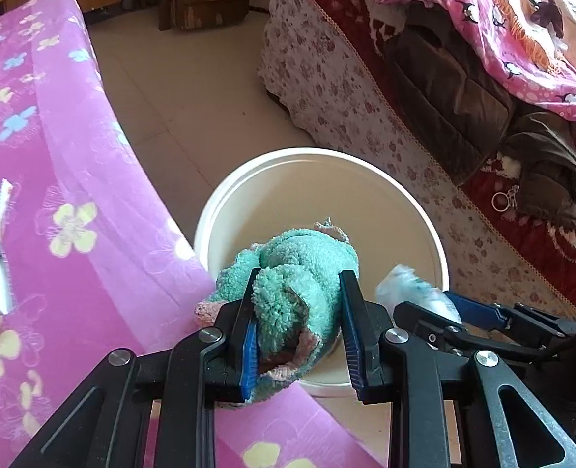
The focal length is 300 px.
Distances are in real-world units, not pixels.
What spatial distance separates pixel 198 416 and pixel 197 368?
16 millimetres

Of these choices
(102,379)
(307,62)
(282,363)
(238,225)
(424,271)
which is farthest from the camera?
(307,62)

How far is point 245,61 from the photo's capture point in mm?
1006

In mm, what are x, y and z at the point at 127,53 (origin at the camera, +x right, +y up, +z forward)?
(-651, 692, 915)

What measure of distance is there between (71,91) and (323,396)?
347 mm

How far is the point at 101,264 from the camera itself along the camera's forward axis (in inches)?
5.90

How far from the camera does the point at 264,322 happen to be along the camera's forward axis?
0.096 meters

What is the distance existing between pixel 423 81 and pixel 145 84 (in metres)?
0.869

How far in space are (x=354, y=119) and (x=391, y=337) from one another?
2.123 ft

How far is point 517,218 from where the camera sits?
40.5 cm

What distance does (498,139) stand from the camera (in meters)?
0.399

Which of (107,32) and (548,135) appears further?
(107,32)

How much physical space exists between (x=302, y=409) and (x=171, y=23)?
4.685 ft

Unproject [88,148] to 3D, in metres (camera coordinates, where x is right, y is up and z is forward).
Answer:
(-0.149, 0.060, 0.183)

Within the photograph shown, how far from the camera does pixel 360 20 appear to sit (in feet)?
1.546

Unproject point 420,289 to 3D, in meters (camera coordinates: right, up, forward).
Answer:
(0.091, -0.040, 0.194)

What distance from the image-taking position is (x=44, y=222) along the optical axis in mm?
149

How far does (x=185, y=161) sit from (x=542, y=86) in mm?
830

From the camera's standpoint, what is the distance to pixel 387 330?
3.20 inches

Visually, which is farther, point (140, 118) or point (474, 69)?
point (140, 118)

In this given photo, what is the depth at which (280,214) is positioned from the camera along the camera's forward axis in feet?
1.363

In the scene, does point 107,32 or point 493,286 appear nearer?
point 493,286

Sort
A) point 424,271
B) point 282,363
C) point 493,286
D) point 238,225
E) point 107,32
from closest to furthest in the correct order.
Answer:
point 282,363
point 424,271
point 238,225
point 493,286
point 107,32
